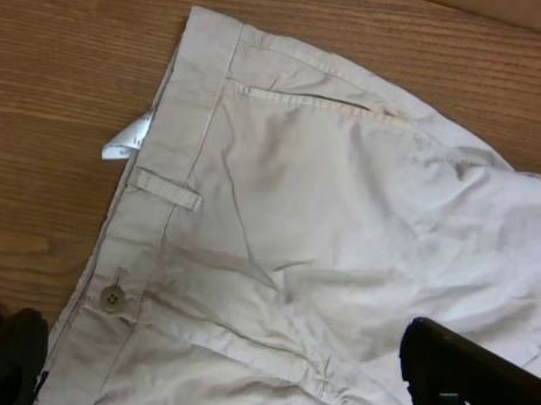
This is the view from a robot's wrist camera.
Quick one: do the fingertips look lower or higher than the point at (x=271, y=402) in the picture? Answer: In the picture, the fingertips appear higher than the point at (x=271, y=402).
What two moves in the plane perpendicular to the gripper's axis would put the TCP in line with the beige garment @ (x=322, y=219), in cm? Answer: It's 7.7 cm to the right and 7.7 cm down in the gripper's frame.
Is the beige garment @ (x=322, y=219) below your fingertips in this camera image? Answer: No.
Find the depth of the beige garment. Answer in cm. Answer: 30.5 cm, roughly.
